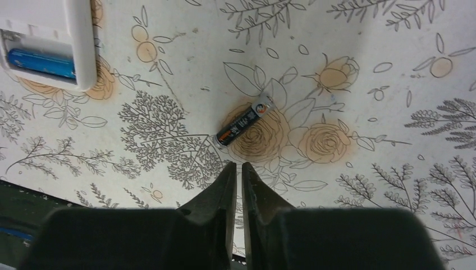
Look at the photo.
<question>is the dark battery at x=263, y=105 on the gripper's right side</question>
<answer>Yes</answer>
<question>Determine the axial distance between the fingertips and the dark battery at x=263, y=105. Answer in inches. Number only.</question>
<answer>0.8</answer>
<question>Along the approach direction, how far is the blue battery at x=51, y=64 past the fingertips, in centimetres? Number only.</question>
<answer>3.9</answer>
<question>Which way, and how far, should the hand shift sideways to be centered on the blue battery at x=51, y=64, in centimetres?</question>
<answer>10.8 left</answer>
